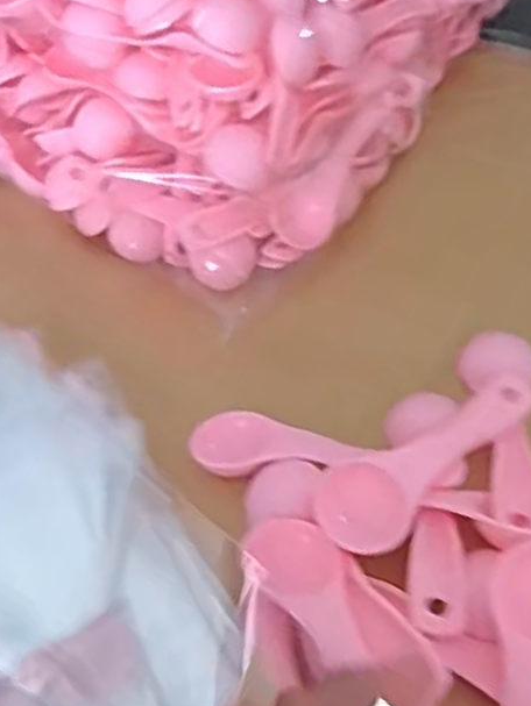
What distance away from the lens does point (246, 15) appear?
385 mm

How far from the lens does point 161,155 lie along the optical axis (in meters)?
0.456

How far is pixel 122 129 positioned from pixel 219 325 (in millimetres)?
127

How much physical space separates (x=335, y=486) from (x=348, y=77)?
0.749ft

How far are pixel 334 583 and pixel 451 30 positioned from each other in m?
0.415

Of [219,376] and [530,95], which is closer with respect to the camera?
[219,376]

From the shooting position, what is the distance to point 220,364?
0.402 m

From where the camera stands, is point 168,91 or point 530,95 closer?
point 168,91

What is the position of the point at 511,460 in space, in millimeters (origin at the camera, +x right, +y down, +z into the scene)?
(99, 43, 331)

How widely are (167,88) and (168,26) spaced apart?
1.22 inches

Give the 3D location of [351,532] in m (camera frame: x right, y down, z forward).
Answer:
(0.032, 0.066, 0.304)

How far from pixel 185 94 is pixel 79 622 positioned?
0.249 meters

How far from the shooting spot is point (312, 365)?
0.403m

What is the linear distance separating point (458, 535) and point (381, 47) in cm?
27.3

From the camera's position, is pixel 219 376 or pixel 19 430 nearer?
pixel 19 430

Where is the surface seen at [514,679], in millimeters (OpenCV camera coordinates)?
(79, 104, 268)

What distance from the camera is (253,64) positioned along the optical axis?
1.258 feet

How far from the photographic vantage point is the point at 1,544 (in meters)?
0.308

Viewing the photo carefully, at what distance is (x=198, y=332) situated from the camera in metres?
0.418

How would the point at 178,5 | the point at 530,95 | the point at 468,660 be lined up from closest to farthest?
1. the point at 468,660
2. the point at 178,5
3. the point at 530,95

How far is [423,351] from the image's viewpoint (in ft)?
1.317

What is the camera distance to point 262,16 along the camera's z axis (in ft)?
1.266

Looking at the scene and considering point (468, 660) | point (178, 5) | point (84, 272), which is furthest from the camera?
point (84, 272)
